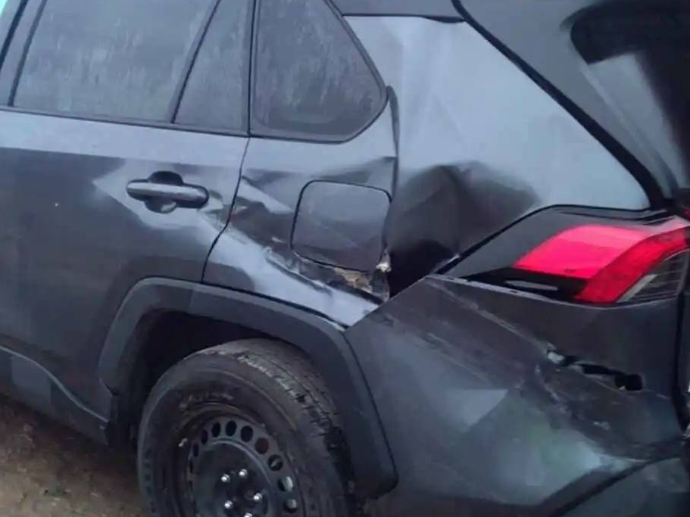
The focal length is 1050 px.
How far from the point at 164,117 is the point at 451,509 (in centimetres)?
138

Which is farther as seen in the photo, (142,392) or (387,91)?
(142,392)

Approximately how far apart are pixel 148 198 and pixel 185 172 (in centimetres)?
14

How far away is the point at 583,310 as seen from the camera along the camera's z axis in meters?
2.29

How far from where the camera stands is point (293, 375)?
272 centimetres

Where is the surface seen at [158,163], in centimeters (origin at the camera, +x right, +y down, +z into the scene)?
(-53, -27, 297)

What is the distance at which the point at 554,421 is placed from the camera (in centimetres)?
236

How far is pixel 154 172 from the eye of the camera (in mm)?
2965

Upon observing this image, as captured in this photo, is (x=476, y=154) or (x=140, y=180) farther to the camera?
(x=140, y=180)

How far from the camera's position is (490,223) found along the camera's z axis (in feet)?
7.90

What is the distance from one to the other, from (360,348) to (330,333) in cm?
9

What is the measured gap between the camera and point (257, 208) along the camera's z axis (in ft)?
9.04

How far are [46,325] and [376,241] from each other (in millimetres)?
1294

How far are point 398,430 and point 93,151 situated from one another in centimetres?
129

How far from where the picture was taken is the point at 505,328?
238 cm

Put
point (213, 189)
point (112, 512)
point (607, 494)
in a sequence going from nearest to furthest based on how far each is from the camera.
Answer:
point (607, 494) < point (213, 189) < point (112, 512)

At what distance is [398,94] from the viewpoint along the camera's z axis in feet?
8.52

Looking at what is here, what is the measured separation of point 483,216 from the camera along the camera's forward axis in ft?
7.93

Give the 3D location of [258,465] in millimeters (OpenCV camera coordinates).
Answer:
(-234, 559, 2802)

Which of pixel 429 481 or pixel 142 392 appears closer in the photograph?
pixel 429 481

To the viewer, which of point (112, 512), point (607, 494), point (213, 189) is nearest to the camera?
point (607, 494)

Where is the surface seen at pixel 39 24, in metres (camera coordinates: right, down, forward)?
(-1.02, -0.78, 3.46)

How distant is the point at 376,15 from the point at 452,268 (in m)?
0.69
